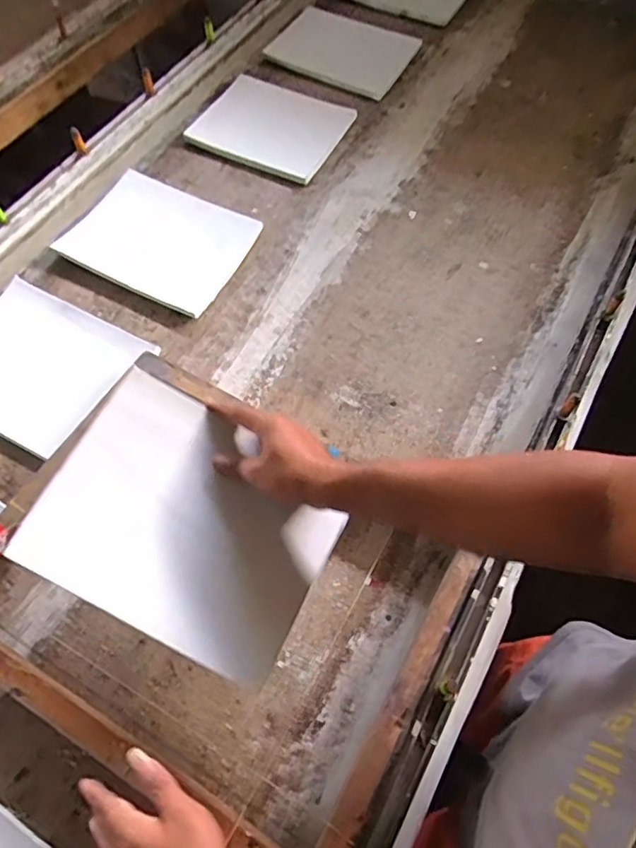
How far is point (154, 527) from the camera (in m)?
0.54
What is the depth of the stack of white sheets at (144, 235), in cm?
92.0
